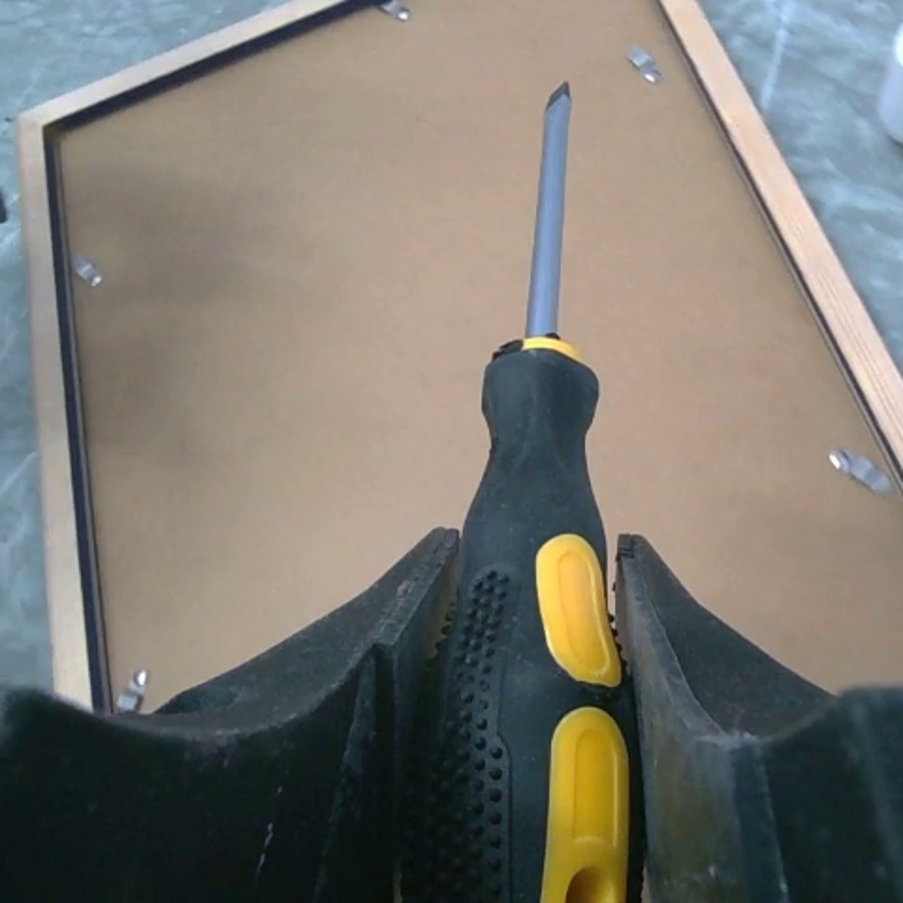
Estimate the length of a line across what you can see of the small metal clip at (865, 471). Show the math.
Actual size ≈ 2.5 cm
Endpoints: (832, 451), (893, 489)
Size in pixels = √((893 − 832)² + (489 − 451)²) = 72 px
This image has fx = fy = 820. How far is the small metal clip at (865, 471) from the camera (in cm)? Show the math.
Distance = focal length × actual size / size in pixels = 820 × 2.5 / 72 = 28.5 cm
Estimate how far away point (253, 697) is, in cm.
7.4
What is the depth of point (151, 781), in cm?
4.3
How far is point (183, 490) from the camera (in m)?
0.337
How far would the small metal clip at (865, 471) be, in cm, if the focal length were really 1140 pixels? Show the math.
Distance = focal length × actual size / size in pixels = 1140 × 2.5 / 72 = 39.6 cm
